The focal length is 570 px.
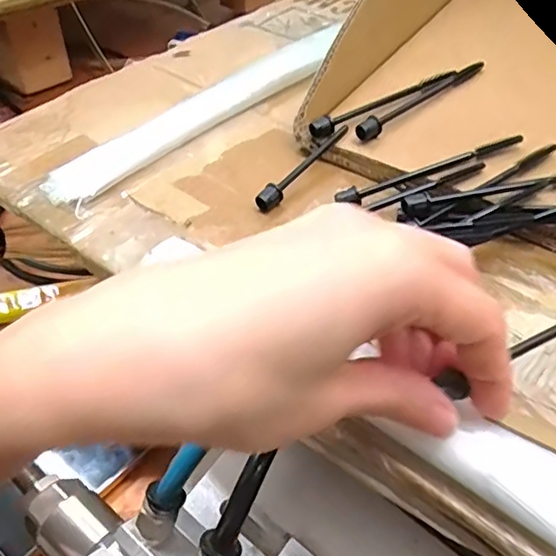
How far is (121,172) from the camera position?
12.20 inches

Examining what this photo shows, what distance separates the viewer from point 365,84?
0.361 meters

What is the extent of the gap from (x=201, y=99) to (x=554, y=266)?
0.736 feet

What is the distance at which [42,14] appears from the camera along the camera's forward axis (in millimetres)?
621

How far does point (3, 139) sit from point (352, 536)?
297 millimetres

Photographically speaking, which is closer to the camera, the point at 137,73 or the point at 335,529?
the point at 335,529

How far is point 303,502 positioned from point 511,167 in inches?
7.52

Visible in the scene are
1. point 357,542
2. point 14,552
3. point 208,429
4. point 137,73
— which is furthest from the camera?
point 137,73

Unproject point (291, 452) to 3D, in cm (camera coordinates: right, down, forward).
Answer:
(0.6, 8.2, 26.7)

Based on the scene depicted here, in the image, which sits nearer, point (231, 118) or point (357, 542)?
point (357, 542)

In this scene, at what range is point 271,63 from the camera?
388 mm

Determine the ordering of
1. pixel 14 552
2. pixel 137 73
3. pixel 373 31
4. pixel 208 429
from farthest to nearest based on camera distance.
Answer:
pixel 137 73, pixel 373 31, pixel 14 552, pixel 208 429

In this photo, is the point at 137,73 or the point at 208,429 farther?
the point at 137,73

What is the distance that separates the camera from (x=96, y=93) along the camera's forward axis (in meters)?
0.391

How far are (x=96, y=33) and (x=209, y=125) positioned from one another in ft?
1.986

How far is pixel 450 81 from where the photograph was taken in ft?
1.111

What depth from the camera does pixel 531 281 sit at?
252mm

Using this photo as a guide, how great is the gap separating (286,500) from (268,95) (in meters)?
0.249

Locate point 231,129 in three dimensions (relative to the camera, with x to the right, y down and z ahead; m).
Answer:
(-0.029, -0.092, 0.351)

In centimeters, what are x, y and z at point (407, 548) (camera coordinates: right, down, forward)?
(5.6, 11.8, 24.6)

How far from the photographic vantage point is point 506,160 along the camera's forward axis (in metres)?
0.288

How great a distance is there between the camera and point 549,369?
220 millimetres

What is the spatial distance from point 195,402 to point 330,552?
0.163m
